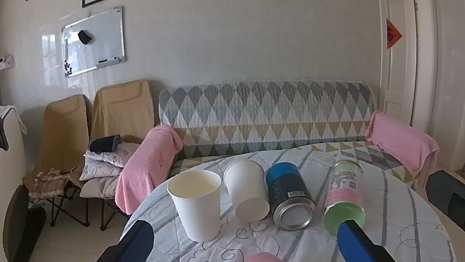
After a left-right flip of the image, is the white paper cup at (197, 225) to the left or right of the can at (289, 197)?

Right

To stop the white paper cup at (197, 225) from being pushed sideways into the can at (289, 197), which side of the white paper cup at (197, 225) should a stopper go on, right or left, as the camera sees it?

Right

